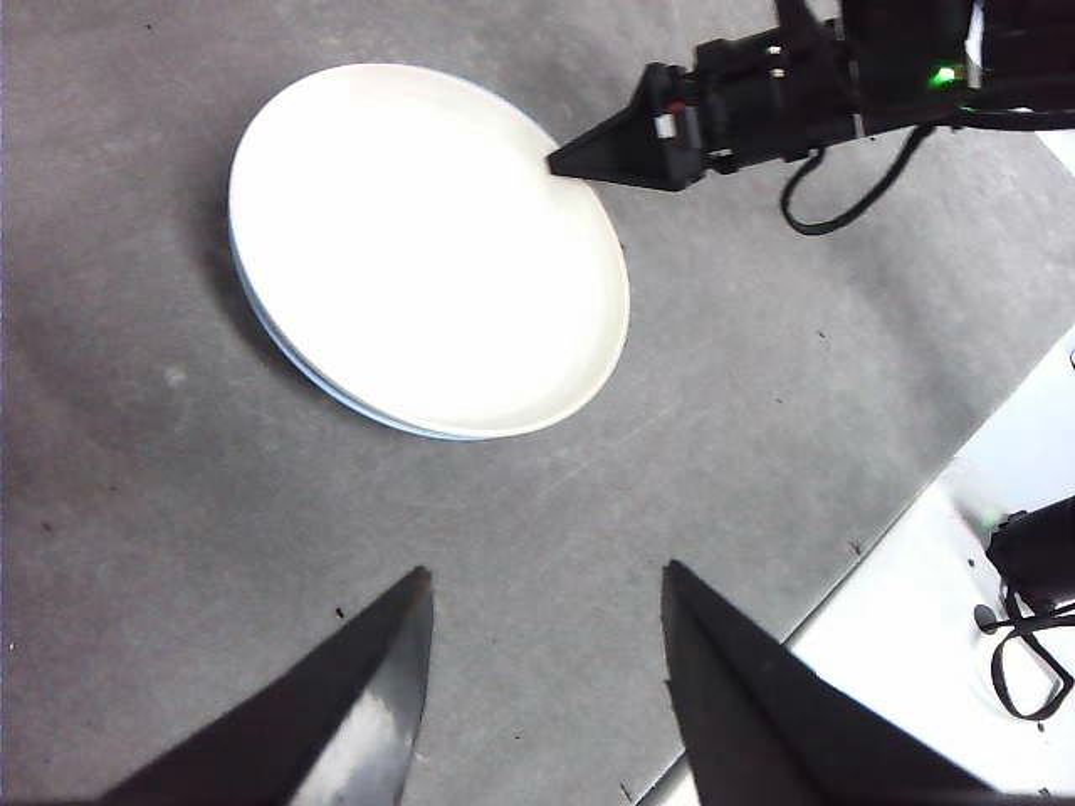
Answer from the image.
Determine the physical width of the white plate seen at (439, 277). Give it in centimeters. For the white plate seen at (439, 277), the width is 22 cm.
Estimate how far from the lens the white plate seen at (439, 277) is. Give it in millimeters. Seen from the camera, the white plate seen at (439, 277) lies at a depth of 409 mm.
